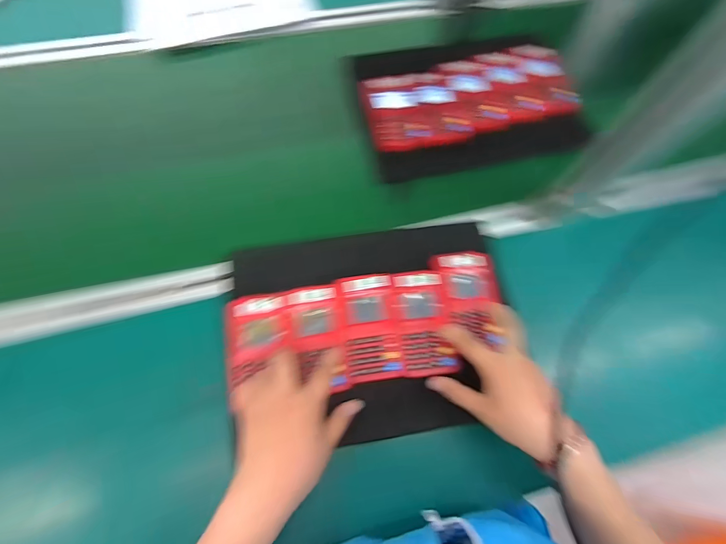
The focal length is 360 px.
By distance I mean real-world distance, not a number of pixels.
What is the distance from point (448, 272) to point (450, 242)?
0.065m

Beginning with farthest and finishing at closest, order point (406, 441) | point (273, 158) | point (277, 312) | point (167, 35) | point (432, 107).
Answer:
point (273, 158)
point (167, 35)
point (432, 107)
point (406, 441)
point (277, 312)

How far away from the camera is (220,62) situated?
2.223 ft

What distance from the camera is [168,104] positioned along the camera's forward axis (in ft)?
2.164

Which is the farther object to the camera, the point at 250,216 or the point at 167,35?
the point at 250,216

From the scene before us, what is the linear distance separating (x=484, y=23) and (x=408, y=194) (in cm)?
34.0

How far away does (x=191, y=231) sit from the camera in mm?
745

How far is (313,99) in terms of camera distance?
76.1 centimetres

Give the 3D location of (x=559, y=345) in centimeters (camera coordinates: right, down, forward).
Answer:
(55.5, 20.9, 101.2)

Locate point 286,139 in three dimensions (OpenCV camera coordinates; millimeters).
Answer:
(-167, -292, 786)

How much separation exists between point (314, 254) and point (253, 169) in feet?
1.304

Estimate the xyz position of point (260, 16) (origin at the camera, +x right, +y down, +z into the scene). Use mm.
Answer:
(-193, -482, 675)

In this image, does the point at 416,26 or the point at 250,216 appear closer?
the point at 416,26

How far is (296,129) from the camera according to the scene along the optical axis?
783 millimetres

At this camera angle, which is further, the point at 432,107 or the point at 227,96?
the point at 227,96

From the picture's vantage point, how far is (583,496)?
1.009ft

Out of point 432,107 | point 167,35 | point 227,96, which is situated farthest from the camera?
point 227,96

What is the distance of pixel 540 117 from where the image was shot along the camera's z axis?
1.764 feet

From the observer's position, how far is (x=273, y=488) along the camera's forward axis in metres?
0.289

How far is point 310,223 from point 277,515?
0.650 metres

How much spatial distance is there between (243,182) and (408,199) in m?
0.369

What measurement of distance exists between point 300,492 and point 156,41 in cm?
71.7

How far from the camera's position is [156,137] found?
670mm
